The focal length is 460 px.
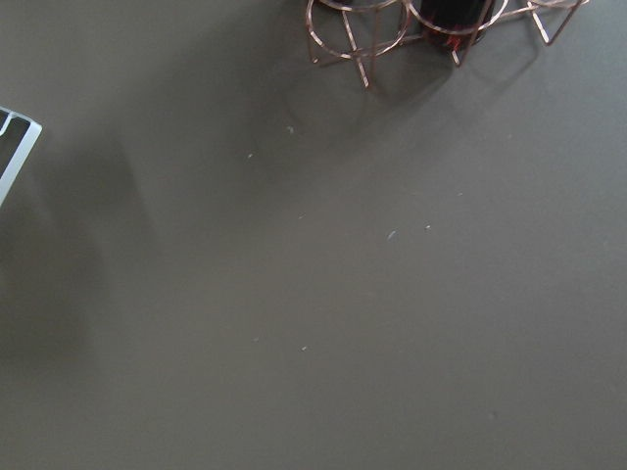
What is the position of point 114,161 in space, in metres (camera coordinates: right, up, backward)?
(-0.182, 0.070, -0.415)

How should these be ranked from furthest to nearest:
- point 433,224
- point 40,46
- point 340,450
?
point 40,46 → point 433,224 → point 340,450

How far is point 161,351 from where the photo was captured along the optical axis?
384 mm

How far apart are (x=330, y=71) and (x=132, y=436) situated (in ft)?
1.164

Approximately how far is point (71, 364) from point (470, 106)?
40.9 cm

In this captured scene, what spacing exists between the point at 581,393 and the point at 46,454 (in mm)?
432

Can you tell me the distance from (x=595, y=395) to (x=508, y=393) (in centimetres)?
6.8

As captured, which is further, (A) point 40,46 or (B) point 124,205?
(A) point 40,46

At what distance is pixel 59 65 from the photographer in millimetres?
432

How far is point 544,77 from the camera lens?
0.402 metres

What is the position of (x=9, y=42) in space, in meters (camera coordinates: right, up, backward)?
(-0.295, 0.189, -0.438)

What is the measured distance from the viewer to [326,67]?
41.8cm

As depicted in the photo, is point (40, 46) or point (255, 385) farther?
point (40, 46)

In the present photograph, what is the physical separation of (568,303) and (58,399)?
0.429m

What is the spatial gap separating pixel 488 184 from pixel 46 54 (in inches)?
16.90

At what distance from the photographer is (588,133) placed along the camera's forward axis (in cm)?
39.4

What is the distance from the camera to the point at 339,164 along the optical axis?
1.328 ft

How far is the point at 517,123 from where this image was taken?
1.307ft

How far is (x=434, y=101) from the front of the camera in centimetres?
40.6

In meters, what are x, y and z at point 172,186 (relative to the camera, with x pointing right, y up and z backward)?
(-0.127, 0.046, -0.411)

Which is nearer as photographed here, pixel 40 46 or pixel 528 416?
pixel 528 416

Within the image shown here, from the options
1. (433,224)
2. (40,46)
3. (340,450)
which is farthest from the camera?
(40,46)

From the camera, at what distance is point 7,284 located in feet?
1.301
